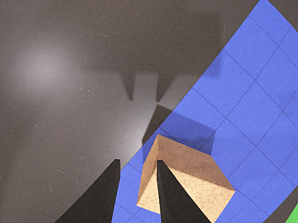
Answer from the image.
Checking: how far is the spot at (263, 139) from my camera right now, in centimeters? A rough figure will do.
Roughly 23 cm
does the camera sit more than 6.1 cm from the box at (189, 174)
Yes
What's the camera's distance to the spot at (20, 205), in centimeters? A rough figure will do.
Roughly 26 cm
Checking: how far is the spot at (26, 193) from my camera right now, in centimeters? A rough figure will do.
Roughly 25 cm
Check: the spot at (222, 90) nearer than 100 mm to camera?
No
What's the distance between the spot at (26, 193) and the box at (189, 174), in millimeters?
Roughly 252 mm
